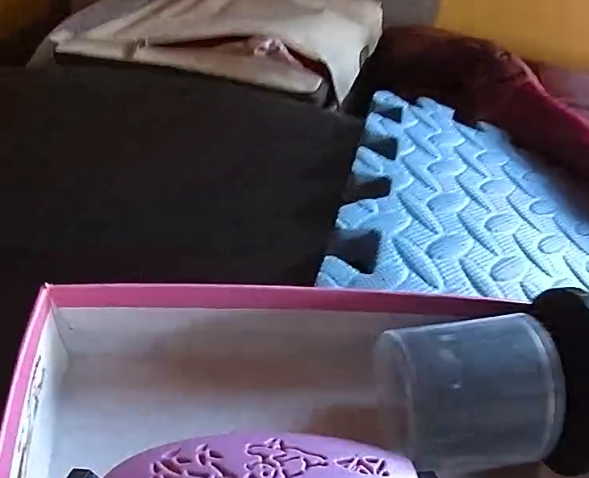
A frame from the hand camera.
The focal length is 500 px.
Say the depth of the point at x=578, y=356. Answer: 11.5 cm
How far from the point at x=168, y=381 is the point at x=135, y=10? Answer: 52.8 cm
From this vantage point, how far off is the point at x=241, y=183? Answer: 24.7 cm
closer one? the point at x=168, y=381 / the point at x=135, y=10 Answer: the point at x=168, y=381
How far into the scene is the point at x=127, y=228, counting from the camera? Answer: 21.5 cm
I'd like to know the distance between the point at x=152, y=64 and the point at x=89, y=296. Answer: 32.6 cm
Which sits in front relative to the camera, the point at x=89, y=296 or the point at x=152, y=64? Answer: the point at x=89, y=296
